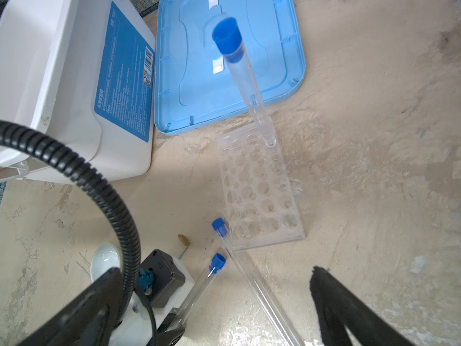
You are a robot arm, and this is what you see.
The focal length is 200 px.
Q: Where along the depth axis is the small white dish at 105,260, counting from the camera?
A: around 31.7 centimetres
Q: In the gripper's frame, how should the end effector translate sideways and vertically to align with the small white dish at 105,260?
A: 17.8 centimetres to the left, then 17.7 centimetres down
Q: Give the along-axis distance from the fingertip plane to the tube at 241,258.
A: around 10.7 centimetres
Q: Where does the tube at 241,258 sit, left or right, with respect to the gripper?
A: right
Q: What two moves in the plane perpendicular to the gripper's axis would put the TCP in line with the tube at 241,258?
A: 3.3 centimetres to the right, then 11.1 centimetres down
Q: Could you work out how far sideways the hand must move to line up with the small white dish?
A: 17.8 centimetres to the left
